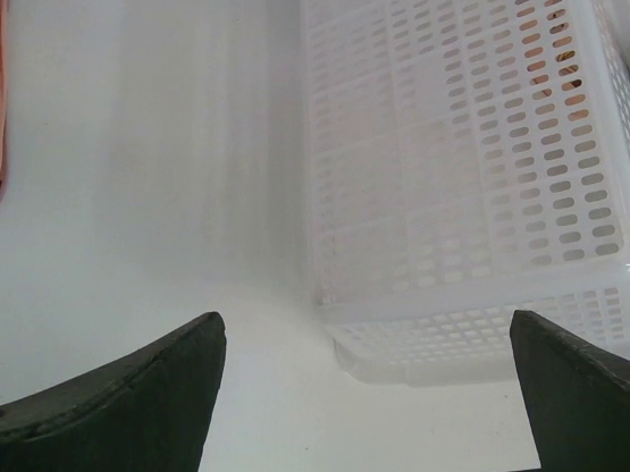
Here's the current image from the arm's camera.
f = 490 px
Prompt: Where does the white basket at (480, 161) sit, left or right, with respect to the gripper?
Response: right

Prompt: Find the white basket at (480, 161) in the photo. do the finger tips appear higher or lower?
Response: lower

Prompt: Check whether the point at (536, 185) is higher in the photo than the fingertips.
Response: yes

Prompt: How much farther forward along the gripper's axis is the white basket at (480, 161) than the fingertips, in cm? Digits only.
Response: 13.6

